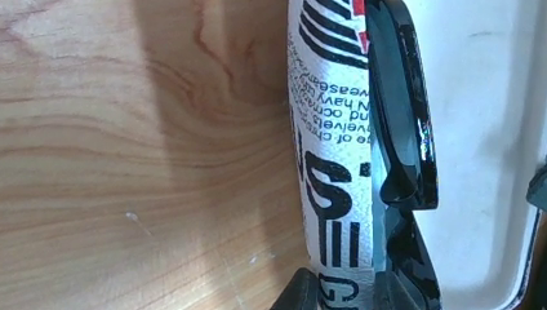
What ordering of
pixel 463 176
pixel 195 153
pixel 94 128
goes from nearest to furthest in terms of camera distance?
pixel 94 128 < pixel 195 153 < pixel 463 176

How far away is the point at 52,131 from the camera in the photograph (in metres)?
0.121

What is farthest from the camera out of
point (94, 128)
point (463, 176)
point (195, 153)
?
point (463, 176)

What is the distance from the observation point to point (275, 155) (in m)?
0.167

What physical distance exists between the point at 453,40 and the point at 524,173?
0.167ft

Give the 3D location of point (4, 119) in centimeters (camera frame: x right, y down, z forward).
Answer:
(-5.0, -0.6, 11.4)

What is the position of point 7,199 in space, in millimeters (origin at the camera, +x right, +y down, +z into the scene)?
(-53, 9, 119)

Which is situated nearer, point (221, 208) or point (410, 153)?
point (410, 153)

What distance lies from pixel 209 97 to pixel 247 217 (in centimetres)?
4.1

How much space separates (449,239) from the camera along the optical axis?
17.7cm

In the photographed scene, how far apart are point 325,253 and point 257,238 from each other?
0.050 meters

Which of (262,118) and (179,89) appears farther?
(262,118)

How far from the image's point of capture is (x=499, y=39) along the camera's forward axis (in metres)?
0.149

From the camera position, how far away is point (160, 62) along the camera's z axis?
0.132 metres

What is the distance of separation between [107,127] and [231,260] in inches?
2.35

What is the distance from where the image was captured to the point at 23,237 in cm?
12.4

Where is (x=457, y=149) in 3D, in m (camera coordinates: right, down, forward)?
(0.056, -0.002, 0.165)

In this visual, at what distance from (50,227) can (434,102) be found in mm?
104

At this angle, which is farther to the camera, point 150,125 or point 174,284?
point 174,284

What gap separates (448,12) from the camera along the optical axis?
0.479 ft

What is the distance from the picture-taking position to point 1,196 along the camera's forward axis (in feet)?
0.389

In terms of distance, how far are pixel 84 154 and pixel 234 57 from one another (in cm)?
4.3

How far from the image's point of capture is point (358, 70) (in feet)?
0.372
